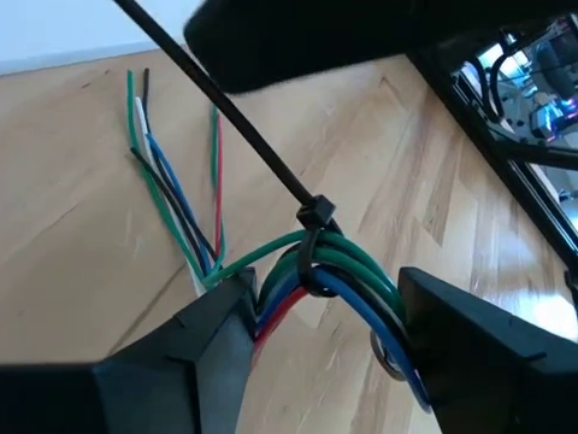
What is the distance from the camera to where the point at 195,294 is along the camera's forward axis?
0.593ft

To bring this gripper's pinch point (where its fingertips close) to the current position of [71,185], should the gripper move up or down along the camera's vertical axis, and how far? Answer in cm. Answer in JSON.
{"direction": "up", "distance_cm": 3.3}

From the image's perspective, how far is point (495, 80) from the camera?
1.533ft

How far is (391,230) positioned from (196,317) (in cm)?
24.8

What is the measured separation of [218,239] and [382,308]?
0.393ft

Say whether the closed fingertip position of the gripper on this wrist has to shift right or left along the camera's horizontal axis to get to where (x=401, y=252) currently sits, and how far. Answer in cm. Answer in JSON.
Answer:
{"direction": "right", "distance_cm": 7.4}

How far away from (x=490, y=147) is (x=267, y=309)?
48.2cm

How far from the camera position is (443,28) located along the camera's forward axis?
2.36 inches

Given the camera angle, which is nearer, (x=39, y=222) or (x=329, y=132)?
(x=39, y=222)

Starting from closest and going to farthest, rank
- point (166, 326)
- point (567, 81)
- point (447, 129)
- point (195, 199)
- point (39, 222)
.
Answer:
point (166, 326) → point (39, 222) → point (195, 199) → point (447, 129) → point (567, 81)

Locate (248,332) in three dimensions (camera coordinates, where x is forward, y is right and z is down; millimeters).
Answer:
(90, -9, 26)

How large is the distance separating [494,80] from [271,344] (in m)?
0.44

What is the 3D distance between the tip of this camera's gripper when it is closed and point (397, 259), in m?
0.20

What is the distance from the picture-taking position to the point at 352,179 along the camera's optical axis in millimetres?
293

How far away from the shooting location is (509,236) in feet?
1.49

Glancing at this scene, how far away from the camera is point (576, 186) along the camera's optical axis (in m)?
3.35

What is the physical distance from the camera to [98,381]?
0.04m

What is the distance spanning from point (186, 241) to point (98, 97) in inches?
3.16

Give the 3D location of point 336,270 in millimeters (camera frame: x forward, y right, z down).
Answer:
(98, 12, 13)

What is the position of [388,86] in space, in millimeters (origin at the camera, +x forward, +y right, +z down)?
(395, 101, -133)

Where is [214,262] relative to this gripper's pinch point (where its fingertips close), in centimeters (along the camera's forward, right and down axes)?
(8.3, -4.9, 0.2)

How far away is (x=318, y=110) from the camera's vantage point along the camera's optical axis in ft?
0.98

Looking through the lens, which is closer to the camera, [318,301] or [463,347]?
[463,347]

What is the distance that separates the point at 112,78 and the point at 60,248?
0.09 metres

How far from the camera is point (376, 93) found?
373mm

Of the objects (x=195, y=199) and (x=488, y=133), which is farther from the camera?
(x=488, y=133)

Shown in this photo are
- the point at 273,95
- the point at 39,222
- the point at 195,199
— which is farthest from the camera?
the point at 273,95
